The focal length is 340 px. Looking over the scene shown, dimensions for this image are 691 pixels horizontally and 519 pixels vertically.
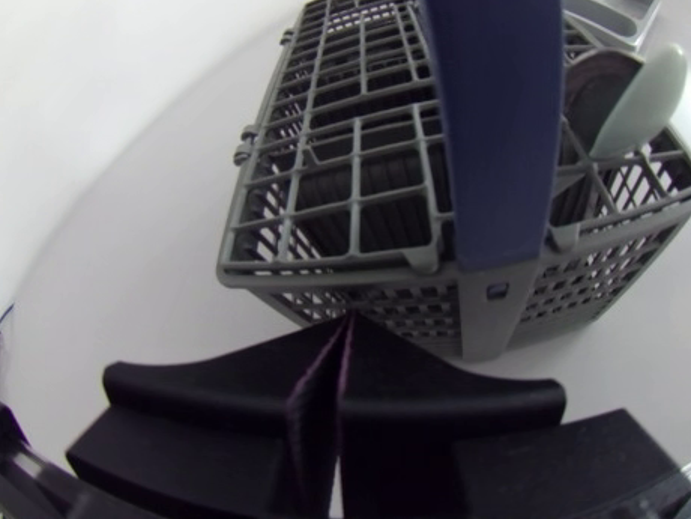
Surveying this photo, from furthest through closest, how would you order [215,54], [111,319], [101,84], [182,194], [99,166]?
[215,54], [99,166], [101,84], [182,194], [111,319]

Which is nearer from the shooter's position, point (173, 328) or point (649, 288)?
point (649, 288)

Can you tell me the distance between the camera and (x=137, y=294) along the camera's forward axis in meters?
0.284

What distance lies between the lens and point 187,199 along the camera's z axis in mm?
326

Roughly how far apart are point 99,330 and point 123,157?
320 millimetres

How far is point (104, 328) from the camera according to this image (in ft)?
0.918

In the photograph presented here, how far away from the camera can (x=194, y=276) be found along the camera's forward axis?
0.267 meters

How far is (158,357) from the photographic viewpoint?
9.43 inches

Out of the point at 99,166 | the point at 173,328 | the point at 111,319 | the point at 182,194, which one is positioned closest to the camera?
the point at 173,328

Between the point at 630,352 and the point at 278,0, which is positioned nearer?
the point at 630,352

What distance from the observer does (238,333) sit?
22.6 centimetres

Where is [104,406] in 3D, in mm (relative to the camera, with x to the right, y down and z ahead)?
(-222, 139, 233)

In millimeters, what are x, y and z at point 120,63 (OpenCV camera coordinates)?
(-371, -301, 393)

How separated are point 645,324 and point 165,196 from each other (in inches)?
17.42

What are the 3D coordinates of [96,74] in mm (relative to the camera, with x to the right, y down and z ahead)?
(-404, -278, 373)

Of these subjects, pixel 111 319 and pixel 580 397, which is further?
pixel 111 319

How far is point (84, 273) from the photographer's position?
1.121 feet

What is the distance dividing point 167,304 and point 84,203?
36.0 cm

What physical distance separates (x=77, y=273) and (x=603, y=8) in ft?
2.439

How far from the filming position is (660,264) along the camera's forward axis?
0.144 m

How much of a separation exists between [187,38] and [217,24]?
2.36 inches

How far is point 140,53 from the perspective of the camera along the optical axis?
405 mm

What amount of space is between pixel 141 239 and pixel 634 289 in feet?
1.409
